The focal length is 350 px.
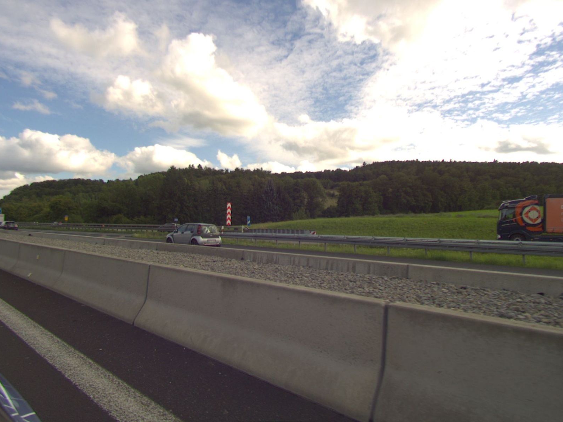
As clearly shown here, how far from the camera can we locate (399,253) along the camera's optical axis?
19701mm

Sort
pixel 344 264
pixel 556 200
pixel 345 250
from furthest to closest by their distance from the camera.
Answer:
pixel 556 200, pixel 345 250, pixel 344 264

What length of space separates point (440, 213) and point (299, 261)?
52.1 meters

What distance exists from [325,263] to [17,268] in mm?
9742

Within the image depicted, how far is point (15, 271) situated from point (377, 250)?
720 inches

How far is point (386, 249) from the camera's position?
2211cm

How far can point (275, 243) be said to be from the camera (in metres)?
26.9

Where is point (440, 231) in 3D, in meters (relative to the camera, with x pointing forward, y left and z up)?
(42.29, -19.12, -2.44)

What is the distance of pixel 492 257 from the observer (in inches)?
690

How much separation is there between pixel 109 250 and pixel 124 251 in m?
0.67

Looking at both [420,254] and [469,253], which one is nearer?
[469,253]

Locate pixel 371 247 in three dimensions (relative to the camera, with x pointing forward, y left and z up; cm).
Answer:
(2280, -584, -232)

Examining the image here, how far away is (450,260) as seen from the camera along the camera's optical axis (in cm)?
1644

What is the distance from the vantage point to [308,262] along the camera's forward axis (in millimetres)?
14216

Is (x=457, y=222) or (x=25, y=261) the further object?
(x=457, y=222)

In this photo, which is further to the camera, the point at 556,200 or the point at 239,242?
the point at 556,200

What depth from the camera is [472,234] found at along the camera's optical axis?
39857 millimetres

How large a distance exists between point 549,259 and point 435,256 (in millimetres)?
5076

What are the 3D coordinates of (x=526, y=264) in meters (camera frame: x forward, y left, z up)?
(14.53, -10.07, -2.15)

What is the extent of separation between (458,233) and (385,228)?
9.04 meters

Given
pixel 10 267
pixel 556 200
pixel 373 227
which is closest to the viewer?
pixel 10 267

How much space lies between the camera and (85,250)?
31.5ft

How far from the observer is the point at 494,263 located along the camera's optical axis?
15.2m
